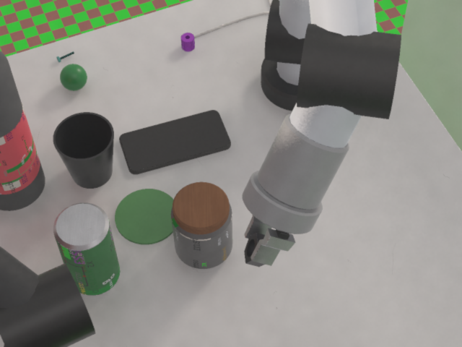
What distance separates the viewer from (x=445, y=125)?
5.609 feet

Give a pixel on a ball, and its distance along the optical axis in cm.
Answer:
(73, 76), 131.1 cm

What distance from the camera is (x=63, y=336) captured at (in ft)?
2.363

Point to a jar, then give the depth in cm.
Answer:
[202, 225], 108.9 cm

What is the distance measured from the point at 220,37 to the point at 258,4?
3.65 inches

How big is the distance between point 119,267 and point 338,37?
0.452 m

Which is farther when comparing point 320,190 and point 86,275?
point 86,275

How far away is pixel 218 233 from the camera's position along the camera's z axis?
1.104 meters

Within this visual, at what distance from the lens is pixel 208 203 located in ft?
3.631

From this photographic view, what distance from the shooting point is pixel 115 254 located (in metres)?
1.118

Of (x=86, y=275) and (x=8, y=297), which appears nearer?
(x=8, y=297)

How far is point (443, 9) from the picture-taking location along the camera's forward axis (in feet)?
5.160

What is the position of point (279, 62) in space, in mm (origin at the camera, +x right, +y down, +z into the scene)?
(69, -158, 1288)

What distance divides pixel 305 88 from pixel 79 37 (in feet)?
2.045

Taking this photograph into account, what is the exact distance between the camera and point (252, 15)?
1.420m

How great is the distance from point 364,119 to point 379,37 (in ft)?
1.428

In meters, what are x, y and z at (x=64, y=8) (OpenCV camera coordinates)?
(-0.477, -0.473, 2.595)

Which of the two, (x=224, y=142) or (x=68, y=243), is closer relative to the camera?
(x=68, y=243)

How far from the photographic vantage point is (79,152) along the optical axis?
125.6 cm
